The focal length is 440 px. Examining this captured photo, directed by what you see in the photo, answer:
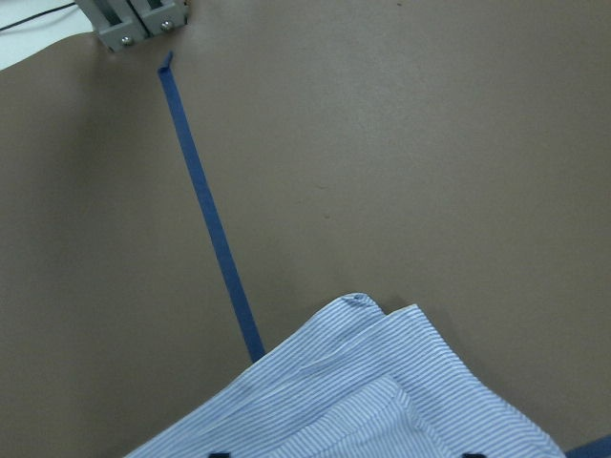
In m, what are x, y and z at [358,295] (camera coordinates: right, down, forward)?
(0.032, 0.043, 0.277)

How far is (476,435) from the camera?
0.24 meters

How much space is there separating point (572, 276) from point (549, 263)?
15 mm

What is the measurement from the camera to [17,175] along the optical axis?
32.8cm

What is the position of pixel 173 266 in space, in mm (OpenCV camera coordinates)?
(-90, 26, 297)

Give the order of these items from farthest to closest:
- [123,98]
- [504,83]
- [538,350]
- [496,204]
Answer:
[123,98] > [504,83] > [496,204] > [538,350]

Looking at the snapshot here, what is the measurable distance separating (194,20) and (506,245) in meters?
0.29

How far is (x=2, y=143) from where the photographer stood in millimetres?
336

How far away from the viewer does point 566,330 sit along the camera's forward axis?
26.1 centimetres

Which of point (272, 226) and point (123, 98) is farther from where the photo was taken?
point (123, 98)

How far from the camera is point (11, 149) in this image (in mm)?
334

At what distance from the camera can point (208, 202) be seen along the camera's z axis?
0.31 m

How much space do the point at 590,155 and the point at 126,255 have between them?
318mm

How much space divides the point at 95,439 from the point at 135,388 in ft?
0.12

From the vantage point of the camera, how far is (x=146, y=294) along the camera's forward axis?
29.5 centimetres

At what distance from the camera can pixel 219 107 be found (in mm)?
326

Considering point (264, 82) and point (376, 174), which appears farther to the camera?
point (264, 82)

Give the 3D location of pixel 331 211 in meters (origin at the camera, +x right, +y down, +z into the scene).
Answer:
(0.017, -0.011, 0.297)

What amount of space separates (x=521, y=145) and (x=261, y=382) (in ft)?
0.75

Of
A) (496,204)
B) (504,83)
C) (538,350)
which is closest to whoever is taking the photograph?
(538,350)

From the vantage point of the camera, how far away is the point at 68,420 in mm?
279

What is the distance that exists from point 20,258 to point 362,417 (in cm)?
25.6

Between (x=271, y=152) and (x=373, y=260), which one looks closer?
(x=373, y=260)
